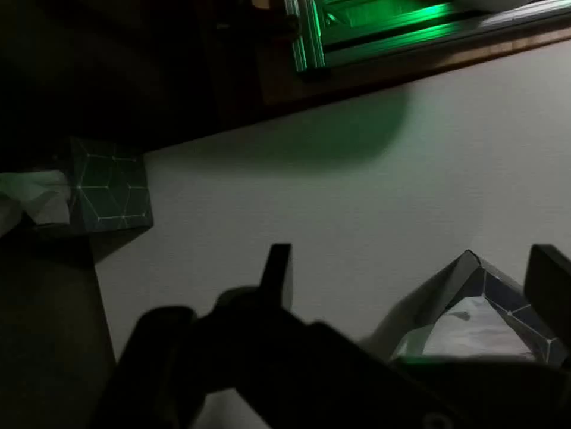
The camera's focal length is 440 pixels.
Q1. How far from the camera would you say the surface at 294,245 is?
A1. about 0.584 meters

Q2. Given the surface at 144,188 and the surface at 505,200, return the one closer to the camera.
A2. the surface at 505,200

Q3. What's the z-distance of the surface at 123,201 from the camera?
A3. about 0.592 meters

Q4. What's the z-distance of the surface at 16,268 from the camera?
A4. about 0.598 meters

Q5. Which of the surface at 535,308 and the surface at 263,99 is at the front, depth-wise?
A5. the surface at 535,308

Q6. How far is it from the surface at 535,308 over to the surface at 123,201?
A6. about 0.539 meters

